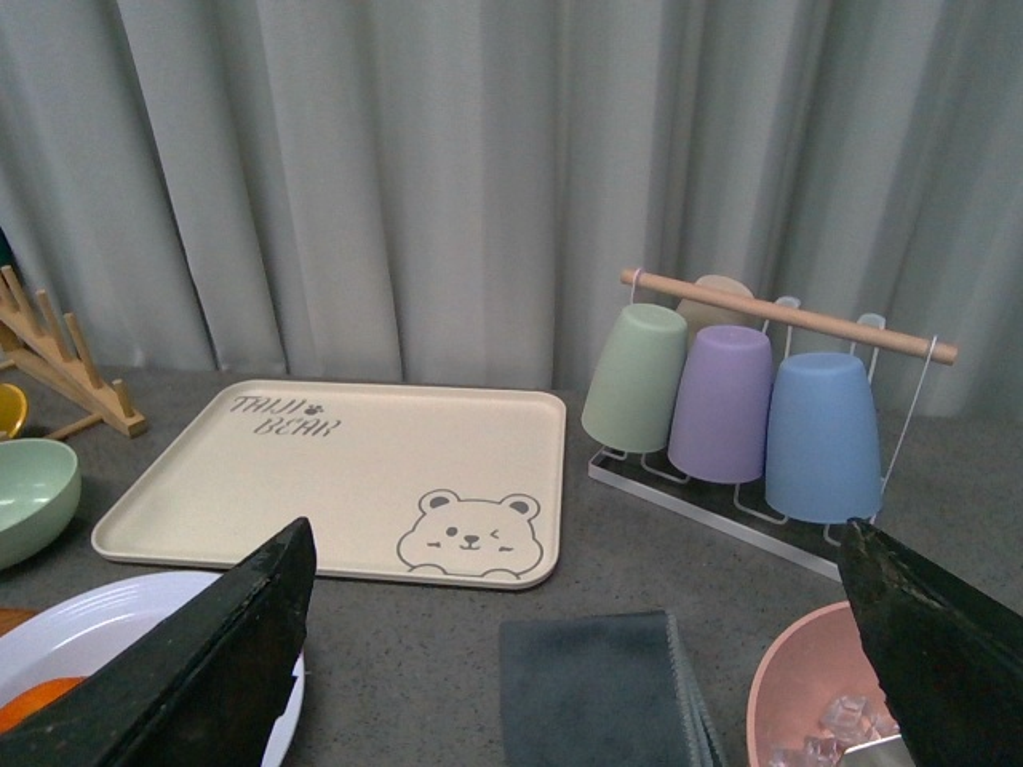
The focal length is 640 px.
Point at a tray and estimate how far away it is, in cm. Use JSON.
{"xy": [421, 483], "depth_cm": 58.0}
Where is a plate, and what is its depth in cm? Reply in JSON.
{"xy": [75, 638], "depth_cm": 40.8}
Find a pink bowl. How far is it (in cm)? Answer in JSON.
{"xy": [793, 679], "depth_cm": 33.4}
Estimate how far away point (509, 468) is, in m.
0.598
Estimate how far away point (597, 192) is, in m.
0.630
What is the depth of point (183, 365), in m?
0.769
